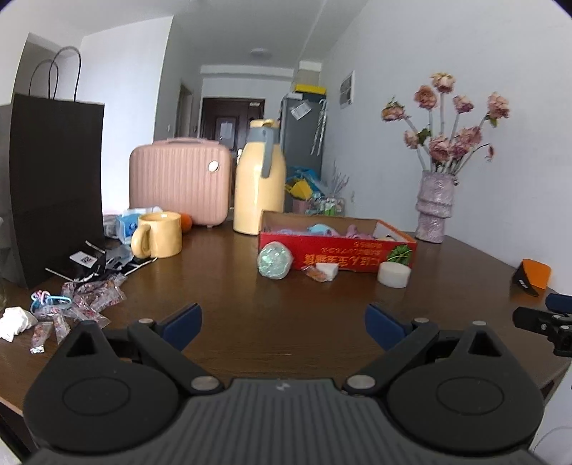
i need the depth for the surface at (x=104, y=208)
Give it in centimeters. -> 263.6
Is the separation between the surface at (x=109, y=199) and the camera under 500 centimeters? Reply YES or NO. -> YES
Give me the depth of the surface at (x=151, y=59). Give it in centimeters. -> 222.9
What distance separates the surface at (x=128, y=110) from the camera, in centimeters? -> 236.5
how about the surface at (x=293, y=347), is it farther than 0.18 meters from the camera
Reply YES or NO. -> YES
